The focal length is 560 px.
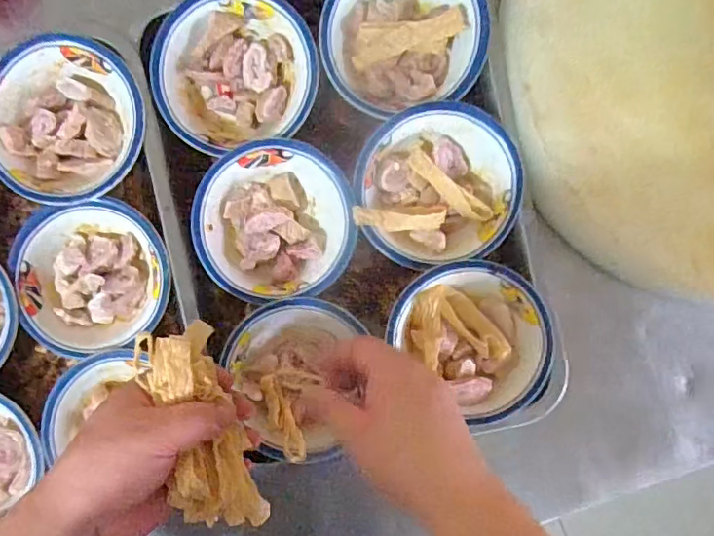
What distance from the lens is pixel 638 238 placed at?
0.461m

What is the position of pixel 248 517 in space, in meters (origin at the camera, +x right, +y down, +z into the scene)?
(-0.075, 0.172, 0.366)

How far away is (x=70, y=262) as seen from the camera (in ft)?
1.414

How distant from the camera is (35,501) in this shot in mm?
284

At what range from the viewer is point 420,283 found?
459 mm

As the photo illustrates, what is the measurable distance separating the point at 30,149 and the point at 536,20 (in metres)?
0.405

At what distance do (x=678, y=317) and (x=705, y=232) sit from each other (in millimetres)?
88

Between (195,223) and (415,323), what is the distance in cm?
19.5

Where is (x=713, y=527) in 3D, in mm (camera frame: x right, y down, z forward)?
(759, 569, 1310)

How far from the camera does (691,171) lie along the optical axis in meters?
0.467

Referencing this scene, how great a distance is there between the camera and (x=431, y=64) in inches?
18.77

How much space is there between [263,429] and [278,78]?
28.6cm

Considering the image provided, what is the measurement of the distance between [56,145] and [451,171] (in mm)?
320

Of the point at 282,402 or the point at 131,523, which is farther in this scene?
the point at 282,402

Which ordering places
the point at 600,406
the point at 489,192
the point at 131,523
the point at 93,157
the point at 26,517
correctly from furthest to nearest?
1. the point at 600,406
2. the point at 489,192
3. the point at 93,157
4. the point at 131,523
5. the point at 26,517

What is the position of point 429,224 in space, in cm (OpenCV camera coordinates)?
(5.4, -3.3, 46.7)

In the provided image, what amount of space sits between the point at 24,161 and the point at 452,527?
1.339 feet

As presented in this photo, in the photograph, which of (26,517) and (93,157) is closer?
(26,517)

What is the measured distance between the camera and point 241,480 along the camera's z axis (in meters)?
0.356

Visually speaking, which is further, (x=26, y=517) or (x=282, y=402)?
(x=282, y=402)

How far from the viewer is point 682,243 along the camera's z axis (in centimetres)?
46.9

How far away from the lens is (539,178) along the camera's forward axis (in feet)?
1.539

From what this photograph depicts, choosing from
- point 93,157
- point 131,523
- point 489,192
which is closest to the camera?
point 131,523
